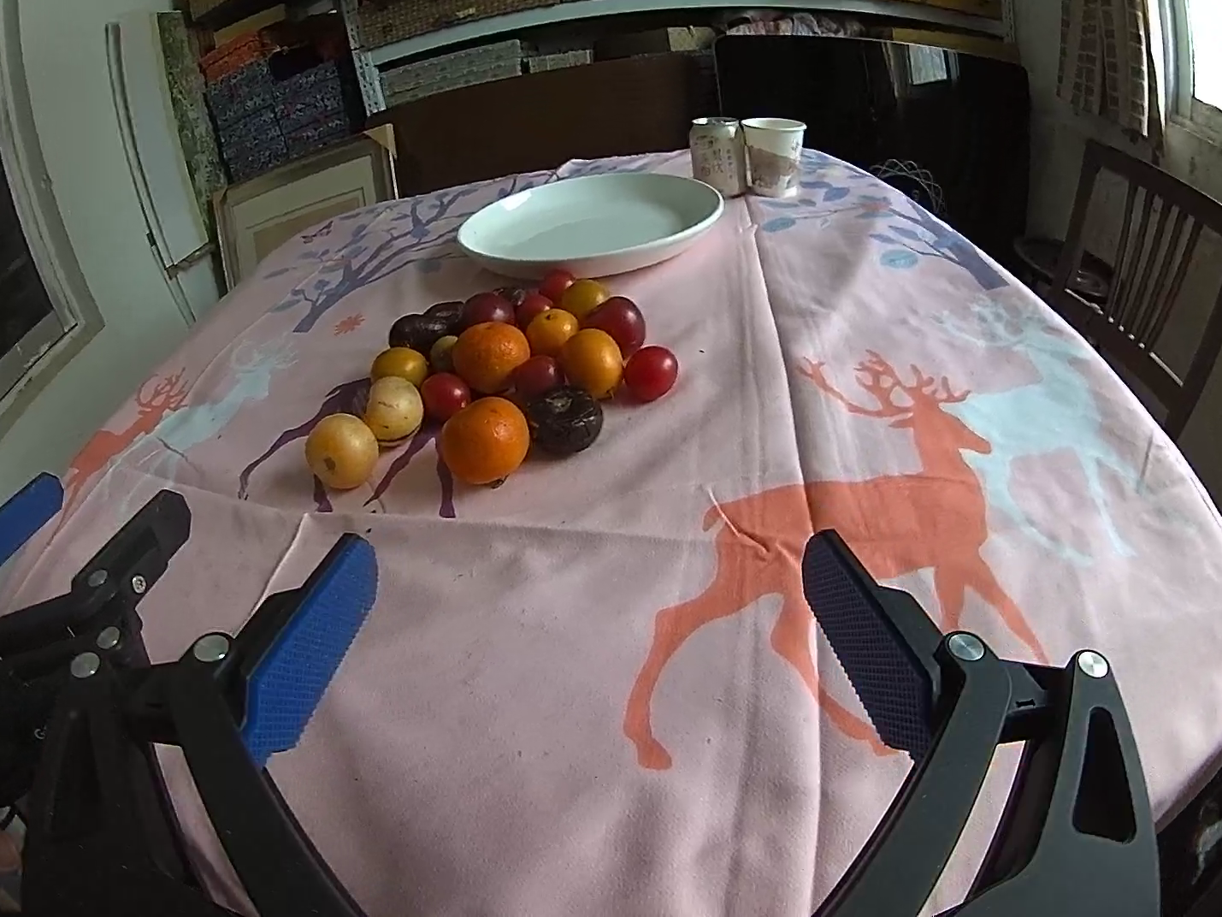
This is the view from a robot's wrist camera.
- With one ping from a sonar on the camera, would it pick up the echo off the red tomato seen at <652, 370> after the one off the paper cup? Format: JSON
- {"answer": "no"}
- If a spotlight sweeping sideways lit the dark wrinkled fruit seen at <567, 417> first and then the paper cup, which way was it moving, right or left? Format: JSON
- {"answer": "right"}
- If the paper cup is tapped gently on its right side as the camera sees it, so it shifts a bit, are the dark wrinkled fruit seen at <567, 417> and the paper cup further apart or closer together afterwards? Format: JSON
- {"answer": "closer together"}
